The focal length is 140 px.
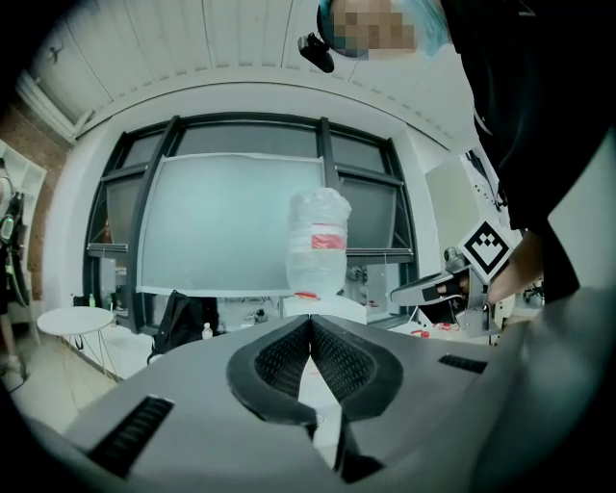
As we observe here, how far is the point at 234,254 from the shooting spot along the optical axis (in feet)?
3.33

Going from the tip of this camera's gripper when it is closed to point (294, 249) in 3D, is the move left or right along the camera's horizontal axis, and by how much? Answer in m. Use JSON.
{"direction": "left", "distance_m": 0.065}

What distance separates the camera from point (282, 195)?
1115 mm

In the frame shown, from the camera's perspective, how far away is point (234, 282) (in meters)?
1.00

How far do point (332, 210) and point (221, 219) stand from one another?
33.71 inches

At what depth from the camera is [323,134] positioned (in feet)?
4.05

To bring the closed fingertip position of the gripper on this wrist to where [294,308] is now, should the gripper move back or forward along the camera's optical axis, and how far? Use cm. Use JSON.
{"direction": "forward", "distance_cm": 45.7}

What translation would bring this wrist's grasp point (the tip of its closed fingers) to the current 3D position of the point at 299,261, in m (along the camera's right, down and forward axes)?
(-0.041, 0.008, 0.451)

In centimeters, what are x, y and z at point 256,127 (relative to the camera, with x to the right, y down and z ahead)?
(-52.3, -119.5, 118.0)

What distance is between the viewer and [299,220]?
577mm

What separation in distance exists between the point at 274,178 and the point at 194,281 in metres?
1.04

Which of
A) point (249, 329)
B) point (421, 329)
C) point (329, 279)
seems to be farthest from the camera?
point (421, 329)

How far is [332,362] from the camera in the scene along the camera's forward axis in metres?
0.08

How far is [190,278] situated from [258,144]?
4.313 feet

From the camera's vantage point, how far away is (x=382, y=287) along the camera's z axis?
4.568 ft

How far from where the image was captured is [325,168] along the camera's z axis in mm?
1191

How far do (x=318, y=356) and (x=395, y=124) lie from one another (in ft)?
7.18

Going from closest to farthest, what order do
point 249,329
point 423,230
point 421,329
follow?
point 249,329, point 421,329, point 423,230

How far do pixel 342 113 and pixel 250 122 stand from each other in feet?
3.27

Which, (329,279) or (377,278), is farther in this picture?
(377,278)

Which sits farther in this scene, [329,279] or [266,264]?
[266,264]

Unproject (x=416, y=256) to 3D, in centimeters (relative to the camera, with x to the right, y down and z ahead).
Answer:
(108.5, 10.9, 126.3)

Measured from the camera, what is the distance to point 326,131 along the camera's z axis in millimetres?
1256

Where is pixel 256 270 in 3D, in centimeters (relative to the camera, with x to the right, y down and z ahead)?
(-38.9, 18.3, 104.6)

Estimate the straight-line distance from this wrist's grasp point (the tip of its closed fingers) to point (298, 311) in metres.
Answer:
0.50

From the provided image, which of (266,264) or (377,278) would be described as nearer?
(266,264)

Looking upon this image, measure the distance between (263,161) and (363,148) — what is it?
3.782ft
